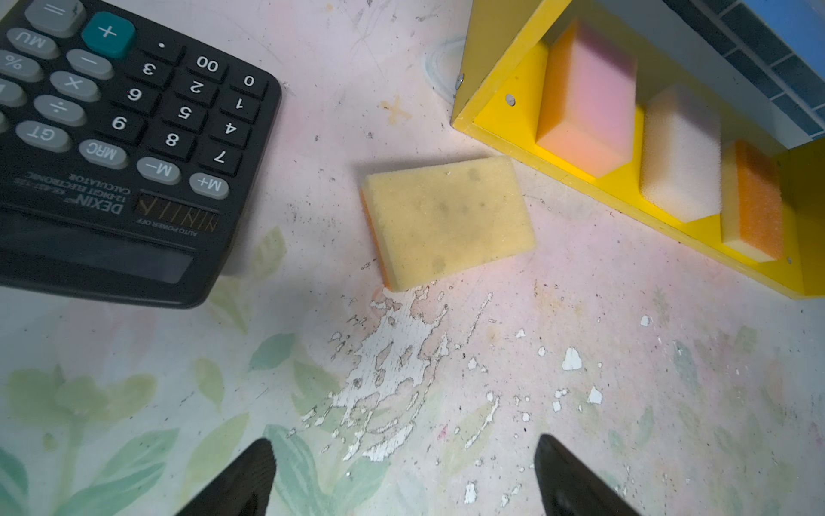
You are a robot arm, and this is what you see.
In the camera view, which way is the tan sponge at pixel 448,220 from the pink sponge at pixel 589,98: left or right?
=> left
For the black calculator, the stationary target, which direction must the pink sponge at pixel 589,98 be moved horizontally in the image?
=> left
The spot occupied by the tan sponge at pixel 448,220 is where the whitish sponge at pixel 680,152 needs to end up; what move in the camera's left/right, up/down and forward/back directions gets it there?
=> left 22 centimetres; down 7 centimetres; back 7 centimetres
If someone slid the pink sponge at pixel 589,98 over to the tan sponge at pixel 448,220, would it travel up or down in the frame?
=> down
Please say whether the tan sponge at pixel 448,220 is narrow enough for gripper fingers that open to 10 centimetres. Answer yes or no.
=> yes
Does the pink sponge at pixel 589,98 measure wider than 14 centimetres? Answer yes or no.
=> no
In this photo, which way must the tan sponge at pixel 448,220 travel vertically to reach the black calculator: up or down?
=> up
